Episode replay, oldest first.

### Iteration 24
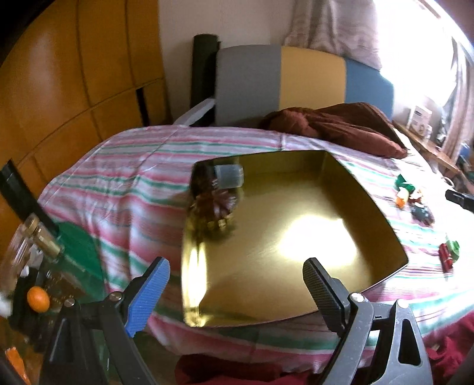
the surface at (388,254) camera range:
18.9cm
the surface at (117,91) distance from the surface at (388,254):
125.7cm
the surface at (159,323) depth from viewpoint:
17.6cm
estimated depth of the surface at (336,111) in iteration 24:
61.0cm

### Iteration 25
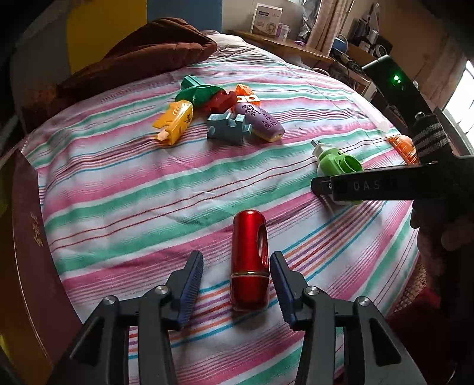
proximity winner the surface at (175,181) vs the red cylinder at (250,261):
The red cylinder at (250,261)
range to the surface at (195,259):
10.8cm
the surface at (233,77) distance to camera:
30.8cm

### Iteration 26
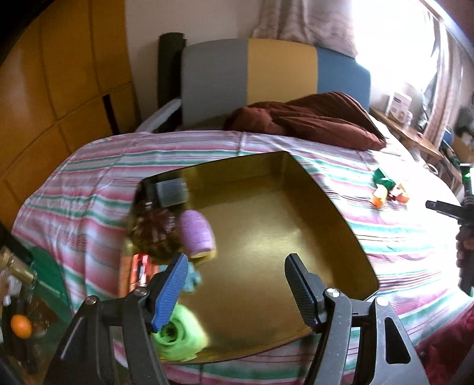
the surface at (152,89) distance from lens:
105.9cm
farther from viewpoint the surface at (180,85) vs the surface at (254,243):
The surface at (180,85)
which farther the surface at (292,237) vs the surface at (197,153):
The surface at (197,153)
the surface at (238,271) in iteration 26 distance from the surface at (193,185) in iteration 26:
17.3cm
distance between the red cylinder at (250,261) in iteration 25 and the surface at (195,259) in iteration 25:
3.4cm
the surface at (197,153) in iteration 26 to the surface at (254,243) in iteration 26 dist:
27.0cm
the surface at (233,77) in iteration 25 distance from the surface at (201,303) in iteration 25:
39.0cm
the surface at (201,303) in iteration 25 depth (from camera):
11.3cm
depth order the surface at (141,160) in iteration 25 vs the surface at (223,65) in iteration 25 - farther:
The surface at (223,65) in iteration 25
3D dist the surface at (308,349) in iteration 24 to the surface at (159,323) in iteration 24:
17.9cm
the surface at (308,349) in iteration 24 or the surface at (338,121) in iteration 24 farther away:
The surface at (338,121) in iteration 24
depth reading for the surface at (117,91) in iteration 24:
70.4cm
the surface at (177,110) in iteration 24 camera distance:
129.4cm
